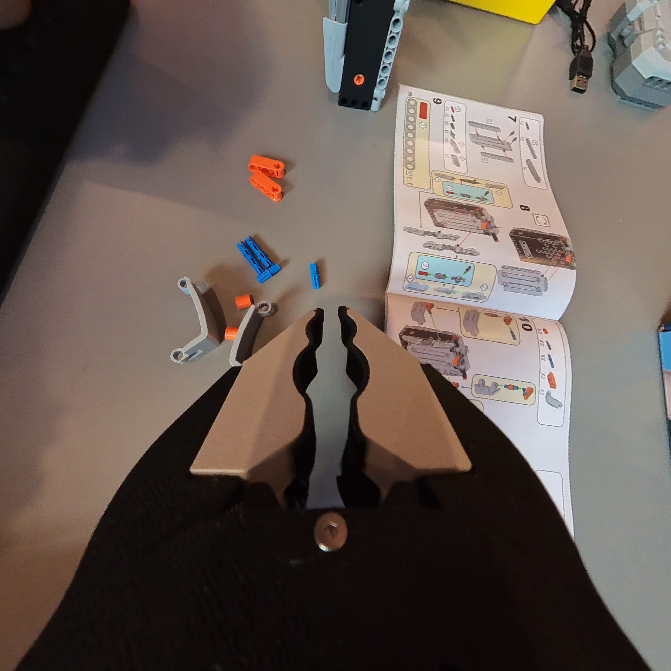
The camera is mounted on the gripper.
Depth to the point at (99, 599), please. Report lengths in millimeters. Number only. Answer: 45
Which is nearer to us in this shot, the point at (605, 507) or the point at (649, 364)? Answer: point at (605, 507)
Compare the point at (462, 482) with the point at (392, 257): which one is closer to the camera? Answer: point at (462, 482)
